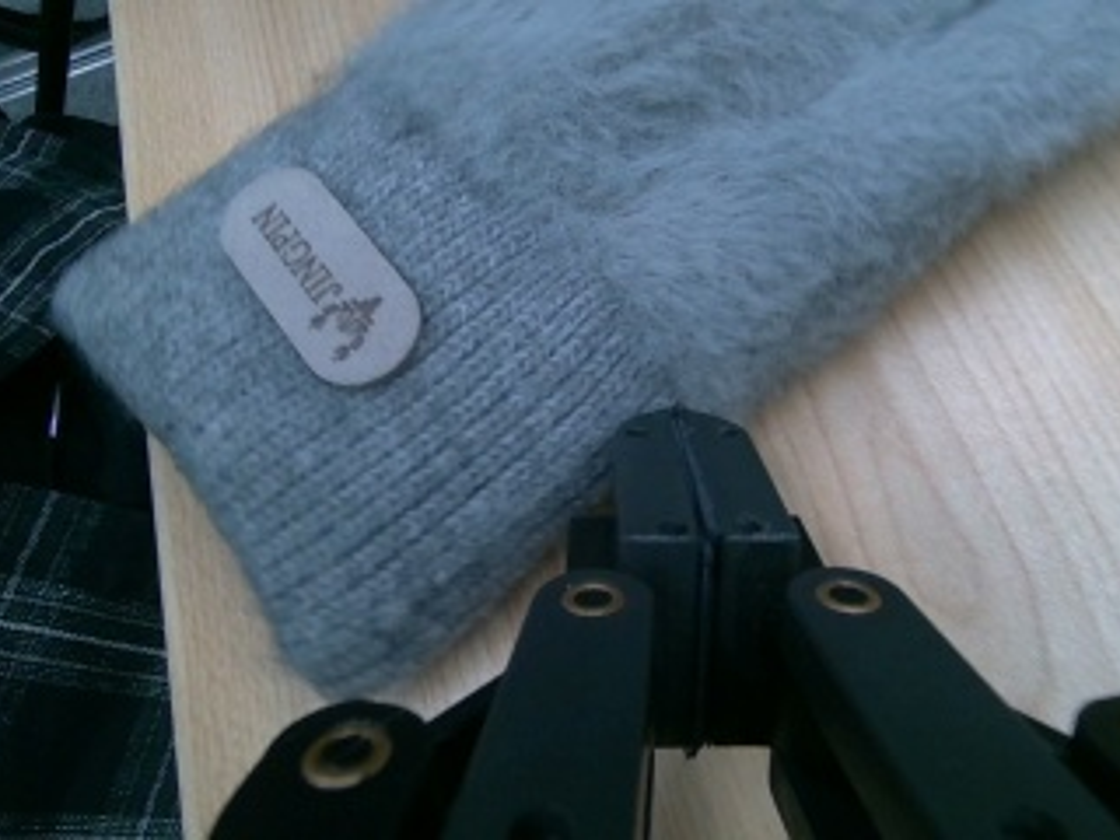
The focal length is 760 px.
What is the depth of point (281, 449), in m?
0.120
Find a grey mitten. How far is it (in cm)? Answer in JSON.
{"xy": [652, 183], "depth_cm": 13.1}
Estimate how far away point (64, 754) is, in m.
0.181
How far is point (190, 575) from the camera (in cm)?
12.3
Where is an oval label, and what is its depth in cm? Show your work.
Pixel: (327, 285)
Endpoints: (273, 316), (368, 239)
Apparent span = sqrt((368 - 273)^2 + (316 - 239)^2) = 122 px
Physical span: about 2.0 cm
Depth = focal length * physical span / apparent span = 760 * 2.0 / 122 = 12.5 cm
